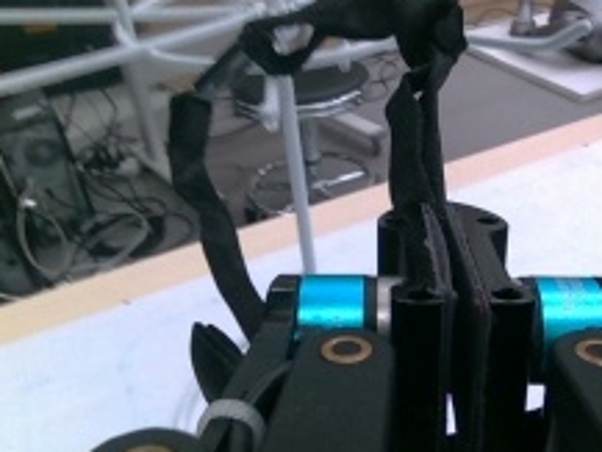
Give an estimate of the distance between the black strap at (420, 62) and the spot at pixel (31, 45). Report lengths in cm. About 277.0 centimetres apart.
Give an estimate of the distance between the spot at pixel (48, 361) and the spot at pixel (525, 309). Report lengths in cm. About 35.7 centimetres apart.
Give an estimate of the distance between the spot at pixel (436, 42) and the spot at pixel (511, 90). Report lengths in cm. About 239.3 centimetres apart.
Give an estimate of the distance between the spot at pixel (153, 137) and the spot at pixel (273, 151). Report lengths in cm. About 38.8 centimetres apart.
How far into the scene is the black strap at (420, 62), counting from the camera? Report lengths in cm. Depth: 11.5 centimetres.
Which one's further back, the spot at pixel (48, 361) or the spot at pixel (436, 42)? The farther one is the spot at pixel (48, 361).
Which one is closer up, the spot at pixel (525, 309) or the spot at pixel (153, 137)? The spot at pixel (525, 309), by the look of it.
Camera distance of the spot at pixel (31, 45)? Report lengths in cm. About 256.6 centimetres.
